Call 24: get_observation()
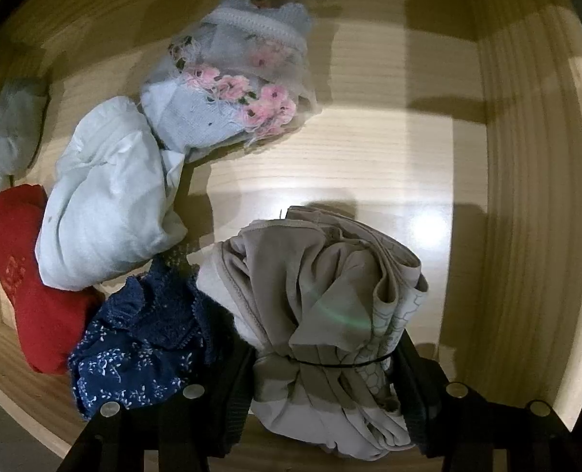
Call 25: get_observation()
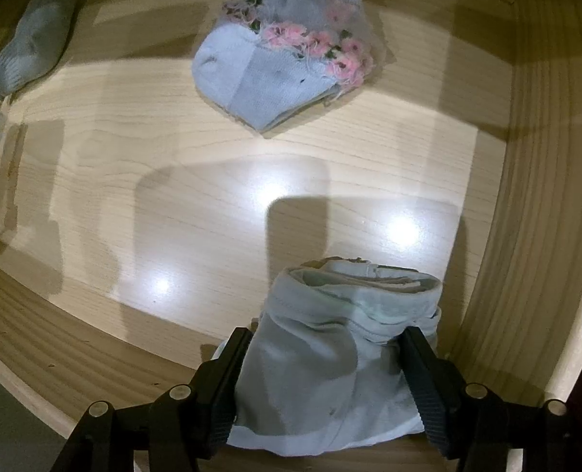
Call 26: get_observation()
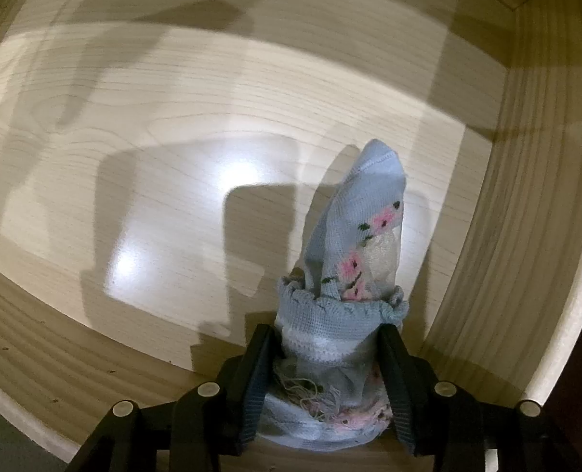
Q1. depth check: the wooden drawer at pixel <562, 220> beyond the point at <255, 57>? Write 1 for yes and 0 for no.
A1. 0

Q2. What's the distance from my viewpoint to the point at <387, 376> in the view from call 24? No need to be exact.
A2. 9 centimetres.

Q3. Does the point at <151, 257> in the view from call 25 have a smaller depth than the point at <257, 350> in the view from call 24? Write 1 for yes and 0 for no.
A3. 0

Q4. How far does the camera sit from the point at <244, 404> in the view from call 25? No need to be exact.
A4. 9 centimetres.

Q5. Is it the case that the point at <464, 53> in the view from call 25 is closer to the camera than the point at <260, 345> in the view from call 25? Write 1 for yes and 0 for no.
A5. 0

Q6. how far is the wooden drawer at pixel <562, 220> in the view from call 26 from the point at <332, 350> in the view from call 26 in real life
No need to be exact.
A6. 10 centimetres.

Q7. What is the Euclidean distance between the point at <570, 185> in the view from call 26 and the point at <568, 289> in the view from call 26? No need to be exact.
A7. 4 centimetres.

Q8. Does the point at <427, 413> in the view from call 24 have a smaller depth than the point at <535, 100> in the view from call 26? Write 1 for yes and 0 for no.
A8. 1

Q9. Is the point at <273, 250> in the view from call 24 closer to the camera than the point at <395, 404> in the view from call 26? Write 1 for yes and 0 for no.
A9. 0

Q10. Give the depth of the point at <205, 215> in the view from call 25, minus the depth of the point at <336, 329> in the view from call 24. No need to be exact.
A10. 4 centimetres.

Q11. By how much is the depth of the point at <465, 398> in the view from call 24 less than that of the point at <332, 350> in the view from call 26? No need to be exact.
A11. 3 centimetres.

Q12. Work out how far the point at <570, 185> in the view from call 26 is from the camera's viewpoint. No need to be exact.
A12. 7 centimetres.

